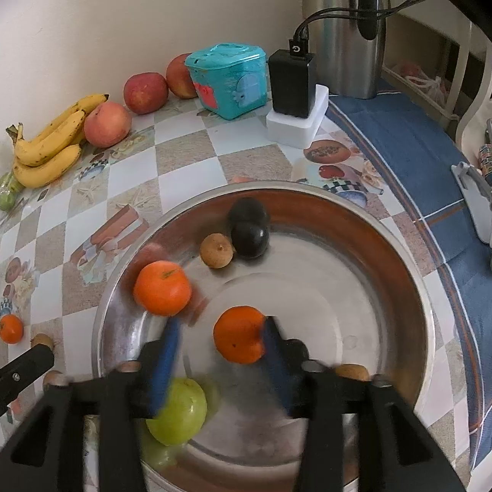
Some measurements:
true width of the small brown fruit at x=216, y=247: 2.4cm.
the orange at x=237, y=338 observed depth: 13.0cm.
